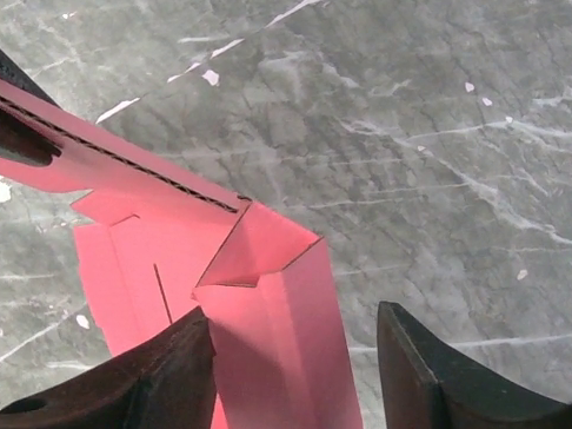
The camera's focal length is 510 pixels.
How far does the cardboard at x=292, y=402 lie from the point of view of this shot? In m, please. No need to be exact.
0.12

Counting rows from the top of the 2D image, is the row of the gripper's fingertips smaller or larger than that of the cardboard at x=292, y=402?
smaller

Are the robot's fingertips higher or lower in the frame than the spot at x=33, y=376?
higher

